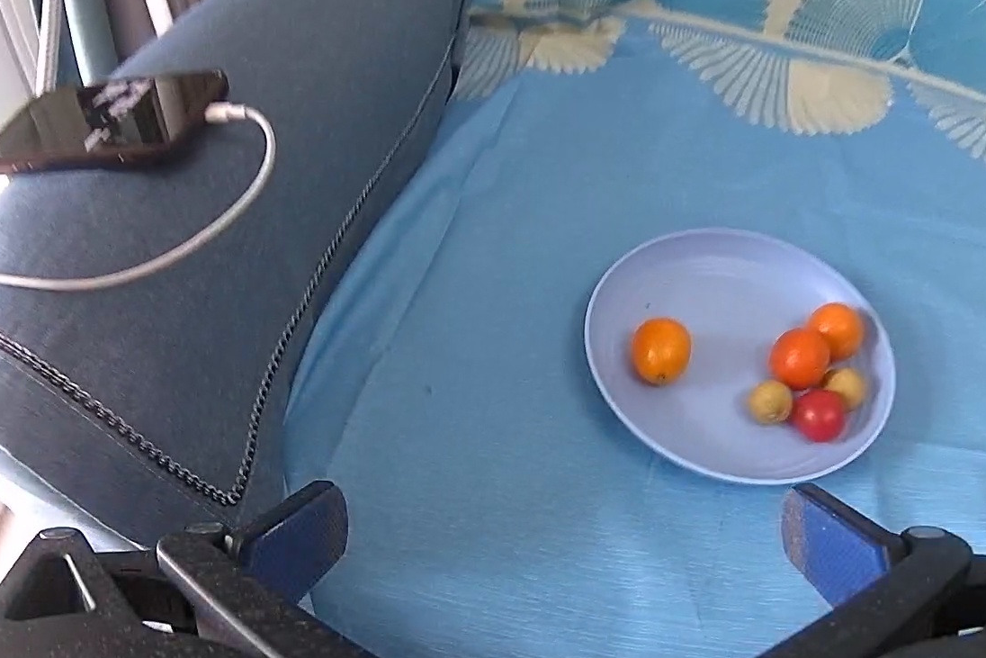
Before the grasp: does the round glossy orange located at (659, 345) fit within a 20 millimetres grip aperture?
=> no
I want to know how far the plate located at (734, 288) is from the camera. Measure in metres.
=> 0.449 metres
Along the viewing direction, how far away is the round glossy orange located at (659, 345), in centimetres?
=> 38.3 centimetres
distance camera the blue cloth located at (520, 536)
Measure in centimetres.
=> 33.8 centimetres
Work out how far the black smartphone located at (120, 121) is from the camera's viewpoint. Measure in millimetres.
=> 290 millimetres
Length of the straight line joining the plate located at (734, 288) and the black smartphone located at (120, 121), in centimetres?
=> 39.8 centimetres
